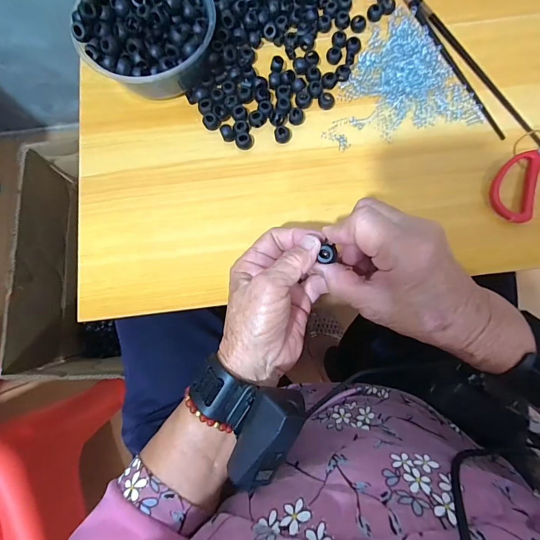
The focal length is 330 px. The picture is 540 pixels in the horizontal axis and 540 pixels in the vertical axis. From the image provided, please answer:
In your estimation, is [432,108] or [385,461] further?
[432,108]

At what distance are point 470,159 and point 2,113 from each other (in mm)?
1085

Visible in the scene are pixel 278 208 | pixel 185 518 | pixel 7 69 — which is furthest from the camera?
pixel 7 69

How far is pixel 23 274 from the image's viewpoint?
23.74 inches

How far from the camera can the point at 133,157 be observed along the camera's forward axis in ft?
1.197

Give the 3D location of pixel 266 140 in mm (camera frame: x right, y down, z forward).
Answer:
(-4, -144, 365)

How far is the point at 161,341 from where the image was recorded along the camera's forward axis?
389 mm

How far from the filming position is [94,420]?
0.692 m

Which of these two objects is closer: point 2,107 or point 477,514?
point 477,514

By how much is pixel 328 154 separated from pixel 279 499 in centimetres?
31.9

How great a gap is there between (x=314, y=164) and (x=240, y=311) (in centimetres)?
19.6

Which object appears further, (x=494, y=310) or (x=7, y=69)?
(x=7, y=69)

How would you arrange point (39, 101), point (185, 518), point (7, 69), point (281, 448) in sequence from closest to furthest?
point (281, 448)
point (185, 518)
point (7, 69)
point (39, 101)

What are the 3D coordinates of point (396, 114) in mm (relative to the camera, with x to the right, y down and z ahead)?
(141, -173, 361)

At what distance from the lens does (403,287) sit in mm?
221

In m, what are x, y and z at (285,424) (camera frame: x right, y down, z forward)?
(0.010, 0.097, 0.211)

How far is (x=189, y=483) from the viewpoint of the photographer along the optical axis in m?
0.245

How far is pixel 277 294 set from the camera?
0.795 feet

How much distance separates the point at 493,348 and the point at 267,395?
15.8cm

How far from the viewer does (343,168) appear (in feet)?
1.158

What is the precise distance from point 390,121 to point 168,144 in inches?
9.82

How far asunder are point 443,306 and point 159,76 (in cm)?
33.6

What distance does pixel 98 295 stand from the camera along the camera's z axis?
33.8cm
